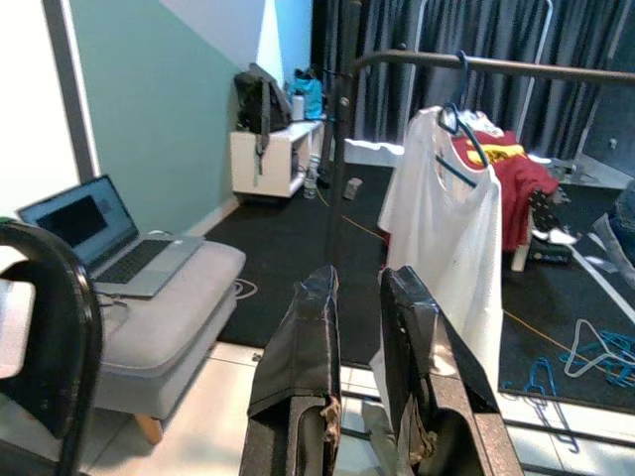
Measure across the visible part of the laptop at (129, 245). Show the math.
Actual span ≈ 35.5 cm
Opposite edges: (68, 189), (167, 280)
Span in pixels = √((167 − 68)² + (280 − 189)²) = 134 px
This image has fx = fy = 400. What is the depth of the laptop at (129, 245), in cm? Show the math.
Depth = focal length × actual span / span in pixels = 400 × 35.5 / 134 = 106.0 cm
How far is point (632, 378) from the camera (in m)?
1.29
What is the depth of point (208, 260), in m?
1.13
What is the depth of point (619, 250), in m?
0.71
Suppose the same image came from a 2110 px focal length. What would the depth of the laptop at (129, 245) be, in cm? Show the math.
Depth = focal length × actual span / span in pixels = 2110 × 35.5 / 134 = 559.0 cm
